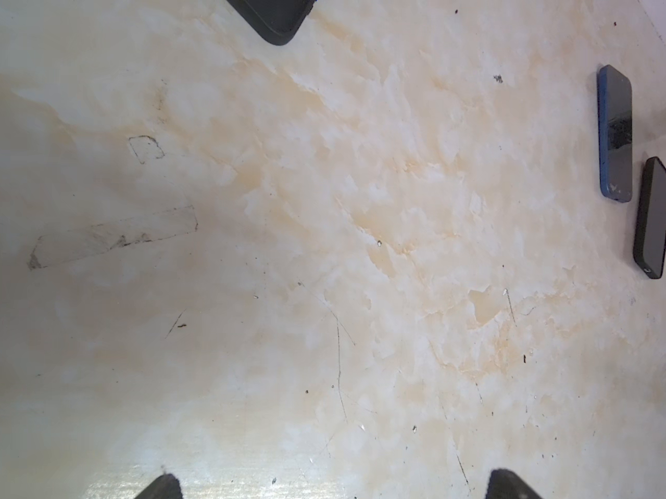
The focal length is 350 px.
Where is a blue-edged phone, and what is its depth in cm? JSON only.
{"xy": [613, 83], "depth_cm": 42.2}
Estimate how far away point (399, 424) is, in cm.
24.1
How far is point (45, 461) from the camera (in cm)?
14.3
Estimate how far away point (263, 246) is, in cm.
19.5
